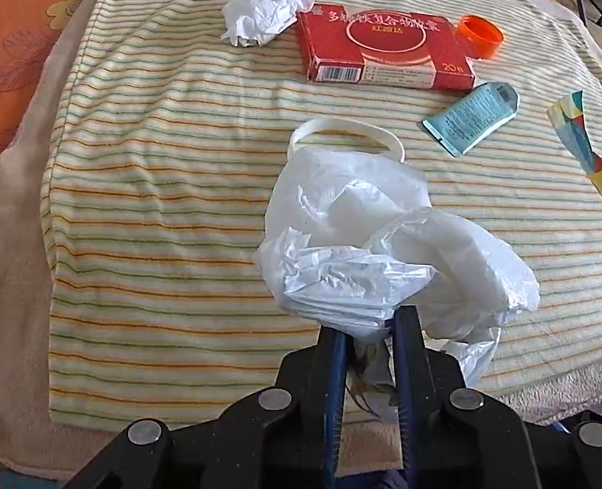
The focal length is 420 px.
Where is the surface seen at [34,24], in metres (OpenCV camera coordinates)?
(-0.254, -0.189, 0.292)

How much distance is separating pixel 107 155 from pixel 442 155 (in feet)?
0.705

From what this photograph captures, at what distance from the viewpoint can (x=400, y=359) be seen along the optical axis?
0.088 metres

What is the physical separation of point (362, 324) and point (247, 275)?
11.9 centimetres

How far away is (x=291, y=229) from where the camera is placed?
117 mm

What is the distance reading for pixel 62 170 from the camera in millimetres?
212

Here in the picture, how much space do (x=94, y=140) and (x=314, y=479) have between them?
229 millimetres

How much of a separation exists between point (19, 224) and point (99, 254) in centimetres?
5.5

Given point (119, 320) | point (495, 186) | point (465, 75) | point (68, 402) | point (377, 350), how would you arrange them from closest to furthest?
point (377, 350) → point (68, 402) → point (119, 320) → point (495, 186) → point (465, 75)

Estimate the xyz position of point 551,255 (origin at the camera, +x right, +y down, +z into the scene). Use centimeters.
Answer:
(16.9, 1.0, 25.2)

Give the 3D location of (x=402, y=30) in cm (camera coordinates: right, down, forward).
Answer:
(7.6, -17.0, 29.8)

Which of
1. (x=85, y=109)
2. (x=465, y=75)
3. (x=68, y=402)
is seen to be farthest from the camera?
(x=465, y=75)

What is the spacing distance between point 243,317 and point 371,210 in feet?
0.359

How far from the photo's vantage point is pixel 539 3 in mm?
464

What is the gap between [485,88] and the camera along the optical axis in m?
0.301

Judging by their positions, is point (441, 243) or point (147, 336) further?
point (147, 336)

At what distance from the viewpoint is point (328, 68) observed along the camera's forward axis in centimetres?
27.1

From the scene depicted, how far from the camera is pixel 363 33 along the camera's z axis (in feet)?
0.942

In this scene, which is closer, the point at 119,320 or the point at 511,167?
the point at 119,320

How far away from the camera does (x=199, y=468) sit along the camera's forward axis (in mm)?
68

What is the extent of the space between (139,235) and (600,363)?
0.955 feet

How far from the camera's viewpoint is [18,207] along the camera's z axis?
20.0 centimetres

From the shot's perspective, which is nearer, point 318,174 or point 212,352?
point 318,174
